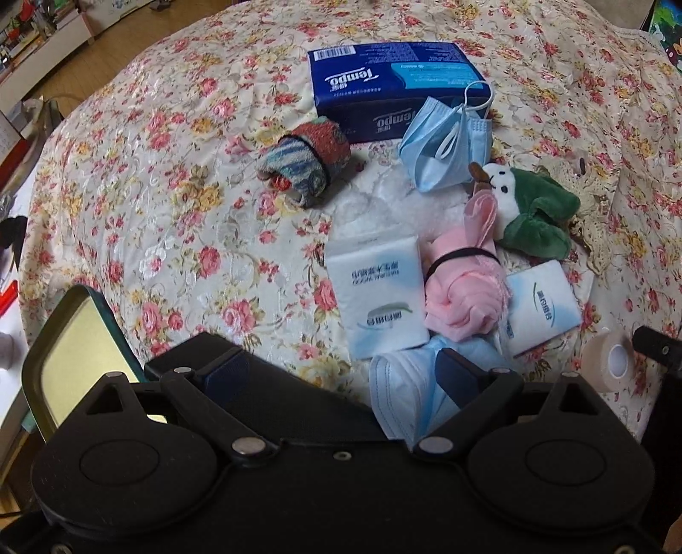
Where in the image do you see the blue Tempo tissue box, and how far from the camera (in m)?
[392, 85], 0.217 m

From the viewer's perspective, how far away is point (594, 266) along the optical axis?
0.662 ft

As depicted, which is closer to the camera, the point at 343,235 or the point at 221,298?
the point at 343,235

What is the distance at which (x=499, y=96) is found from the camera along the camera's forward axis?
284 millimetres

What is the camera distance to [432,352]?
0.179m

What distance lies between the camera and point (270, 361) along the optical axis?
212 millimetres

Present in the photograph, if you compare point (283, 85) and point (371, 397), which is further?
point (283, 85)

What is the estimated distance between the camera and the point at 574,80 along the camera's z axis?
309 mm

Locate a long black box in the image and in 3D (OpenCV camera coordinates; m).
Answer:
[273,391], at (-0.042, 0.067, 0.177)

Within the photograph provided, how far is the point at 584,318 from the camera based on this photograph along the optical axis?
0.200m

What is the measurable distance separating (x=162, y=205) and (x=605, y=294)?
0.403 meters

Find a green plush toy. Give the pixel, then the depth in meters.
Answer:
[532, 217], 0.182 meters

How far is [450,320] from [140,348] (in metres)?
0.252

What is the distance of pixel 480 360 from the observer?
16.6cm

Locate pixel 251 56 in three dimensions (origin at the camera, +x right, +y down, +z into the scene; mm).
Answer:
(-116, -277, 314)

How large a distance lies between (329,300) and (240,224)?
97mm

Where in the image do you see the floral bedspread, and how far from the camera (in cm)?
[149,191], 25.7 cm

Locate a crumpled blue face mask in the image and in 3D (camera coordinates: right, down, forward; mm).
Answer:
[408, 391], at (36, 63, 166)

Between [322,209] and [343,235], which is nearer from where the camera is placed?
[343,235]

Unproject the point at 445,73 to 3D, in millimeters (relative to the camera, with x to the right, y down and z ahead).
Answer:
(86, -174, 221)

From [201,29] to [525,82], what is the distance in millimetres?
509

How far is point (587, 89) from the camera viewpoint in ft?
1.024

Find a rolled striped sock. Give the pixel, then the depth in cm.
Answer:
[305,166], 21.1 cm
